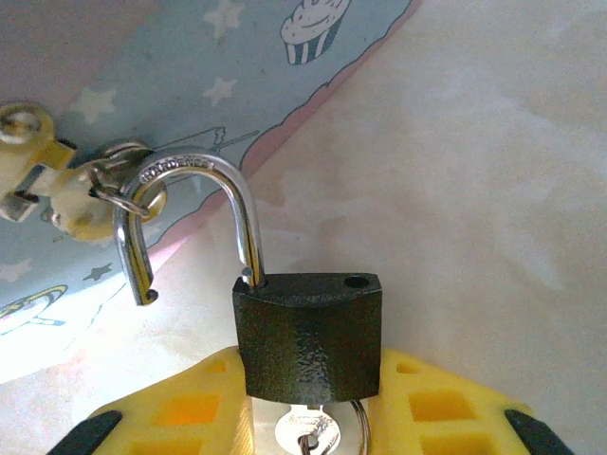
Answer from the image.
Q1. Camera-wise, the pale blue tin at <190, 85> or the key at <308, 434>, which is closer? Answer in a sentence.
A1. Between the pale blue tin at <190, 85> and the key at <308, 434>, the one more in the foreground is the pale blue tin.

Q2. How much distance separates the camera from point <65, 188>? (in cm) Answer in a sentence.
A2. The camera is separated from point <65, 188> by 6.4 cm.

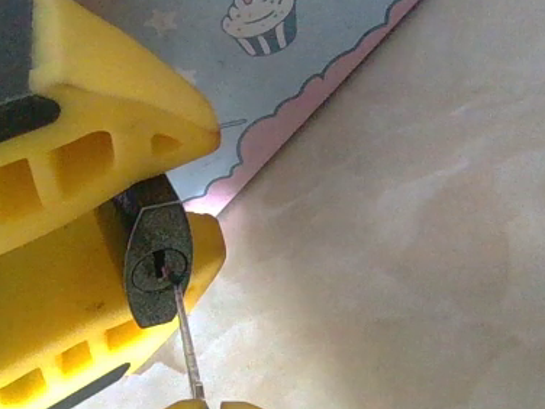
Q3. How much distance separates the camera from point <21, 22>? (in cm) Answer in a sentence.
A3. The camera is separated from point <21, 22> by 9.1 cm.

